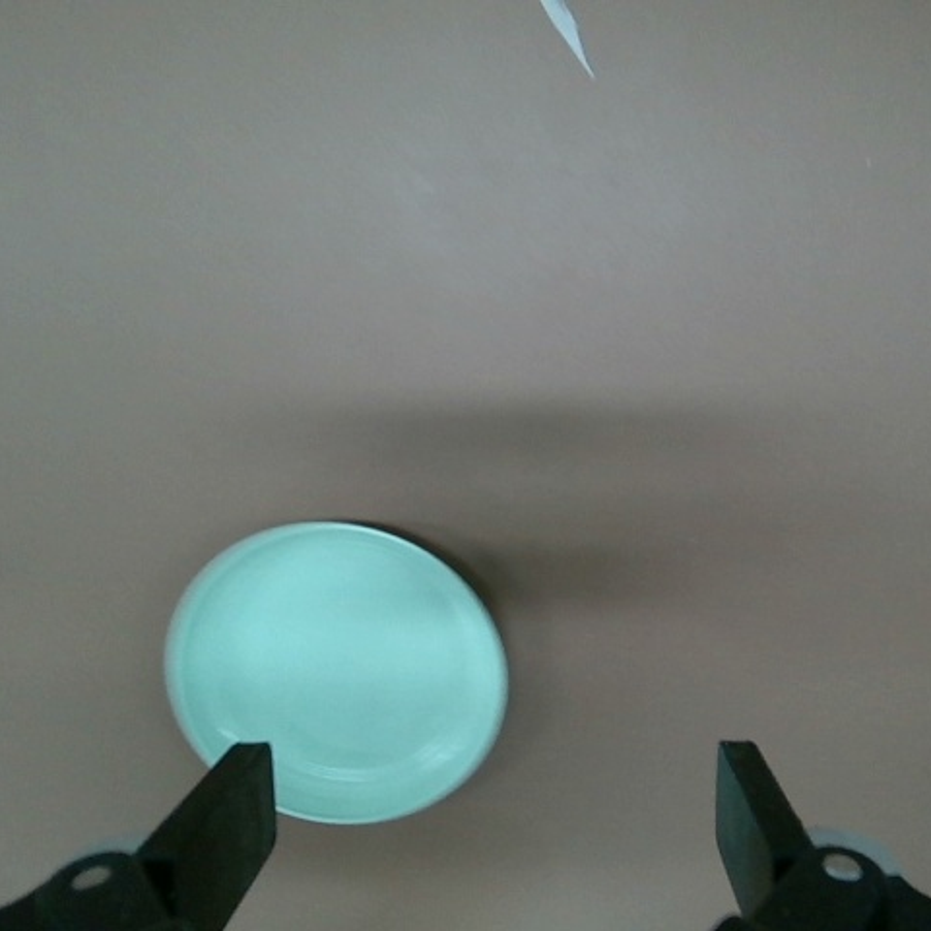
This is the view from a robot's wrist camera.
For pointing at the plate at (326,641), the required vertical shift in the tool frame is down.
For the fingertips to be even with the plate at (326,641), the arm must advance 0.293 metres.
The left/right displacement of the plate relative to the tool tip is 0.125 metres left.
